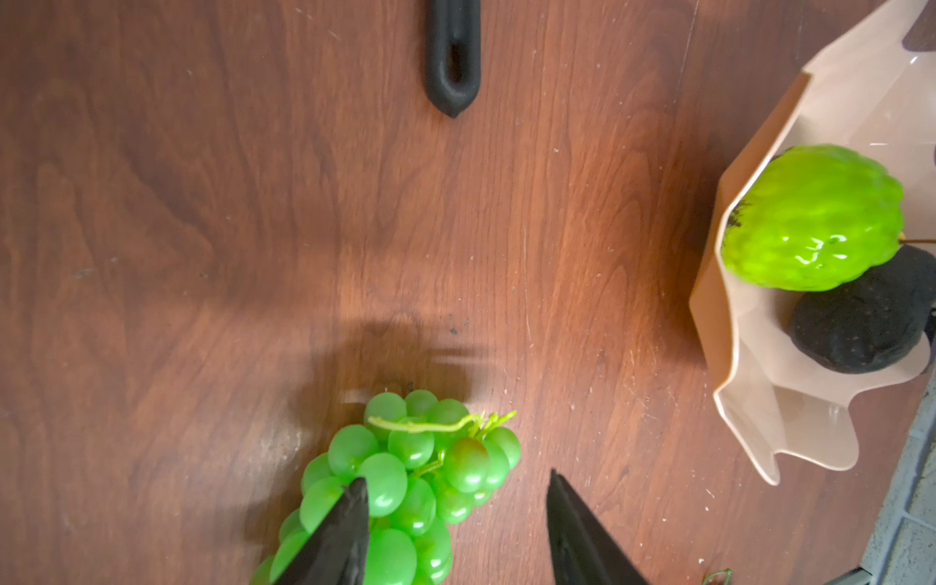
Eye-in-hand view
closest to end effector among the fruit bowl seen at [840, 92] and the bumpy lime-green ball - the bumpy lime-green ball
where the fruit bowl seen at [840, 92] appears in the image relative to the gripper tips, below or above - above
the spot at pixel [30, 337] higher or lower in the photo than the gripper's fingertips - higher
